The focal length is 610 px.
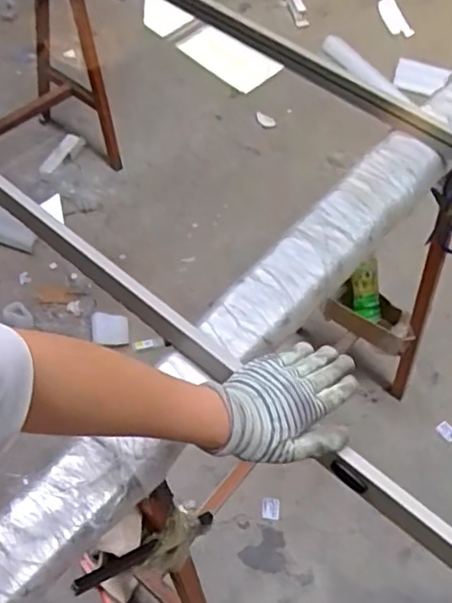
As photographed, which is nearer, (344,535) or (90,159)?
(344,535)

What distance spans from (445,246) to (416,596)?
0.767 metres

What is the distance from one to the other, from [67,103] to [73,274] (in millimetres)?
623

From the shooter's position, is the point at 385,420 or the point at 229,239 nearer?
the point at 385,420

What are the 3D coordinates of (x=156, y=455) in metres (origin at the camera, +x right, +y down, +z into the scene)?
(-0.067, 0.148, 0.571)

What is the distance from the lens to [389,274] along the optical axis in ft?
6.000

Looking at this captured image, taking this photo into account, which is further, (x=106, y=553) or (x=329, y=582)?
(x=329, y=582)

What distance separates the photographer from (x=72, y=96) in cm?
193.3

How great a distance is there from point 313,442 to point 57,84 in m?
1.724

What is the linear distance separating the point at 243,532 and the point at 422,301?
0.654 meters

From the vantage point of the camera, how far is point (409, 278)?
1839 mm

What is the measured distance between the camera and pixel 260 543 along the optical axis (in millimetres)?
1366

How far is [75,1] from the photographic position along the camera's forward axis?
2.438 metres

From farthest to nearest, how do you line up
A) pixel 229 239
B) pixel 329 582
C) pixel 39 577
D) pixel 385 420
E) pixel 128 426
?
1. pixel 229 239
2. pixel 385 420
3. pixel 329 582
4. pixel 39 577
5. pixel 128 426

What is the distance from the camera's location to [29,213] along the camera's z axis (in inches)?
27.17

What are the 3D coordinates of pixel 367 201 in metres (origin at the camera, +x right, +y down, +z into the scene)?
(0.183, -0.128, 0.825)

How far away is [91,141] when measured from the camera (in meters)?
2.080

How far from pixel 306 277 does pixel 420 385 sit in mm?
1082

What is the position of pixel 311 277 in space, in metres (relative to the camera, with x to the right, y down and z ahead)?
(0.097, -0.026, 0.711)

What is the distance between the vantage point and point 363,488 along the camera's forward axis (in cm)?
54.8

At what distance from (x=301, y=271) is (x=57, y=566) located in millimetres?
411

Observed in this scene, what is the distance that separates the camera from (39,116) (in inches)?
79.79

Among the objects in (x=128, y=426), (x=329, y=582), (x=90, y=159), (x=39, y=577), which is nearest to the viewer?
(x=128, y=426)
